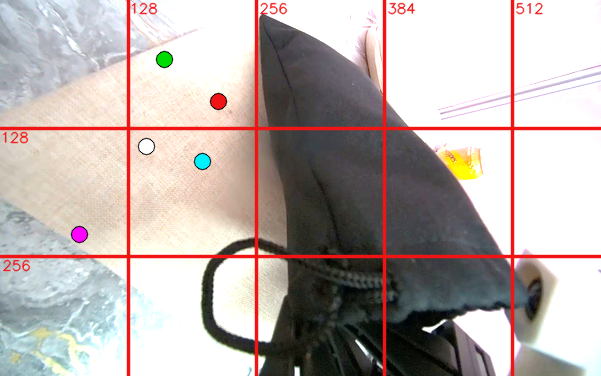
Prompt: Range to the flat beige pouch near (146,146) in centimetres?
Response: 13.8 cm

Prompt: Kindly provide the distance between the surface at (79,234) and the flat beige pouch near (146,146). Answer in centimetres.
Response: 5.8 cm

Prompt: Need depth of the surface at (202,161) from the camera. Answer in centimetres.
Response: 16.1 cm

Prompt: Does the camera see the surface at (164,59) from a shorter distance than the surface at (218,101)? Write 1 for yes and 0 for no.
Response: 1

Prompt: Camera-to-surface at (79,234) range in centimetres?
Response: 11.4 cm

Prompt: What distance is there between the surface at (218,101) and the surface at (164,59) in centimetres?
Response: 4.3 cm

